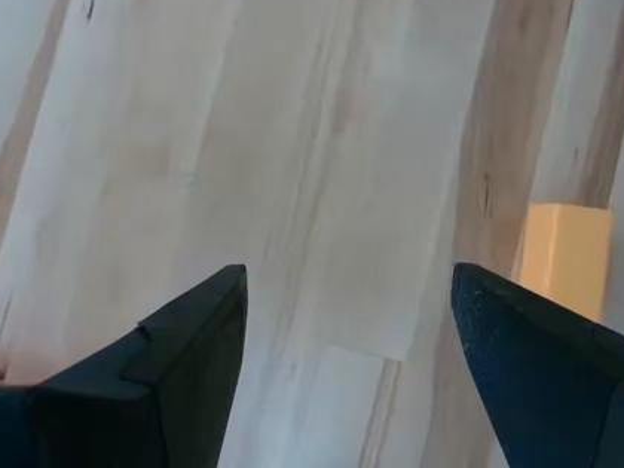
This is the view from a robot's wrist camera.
Q1. Compute the distance between the fingertips and the orange block at [565, 248].
1. 16.4 cm
2. 7.5 cm
3. 3.4 cm
4. 36.1 cm
A1. 1.

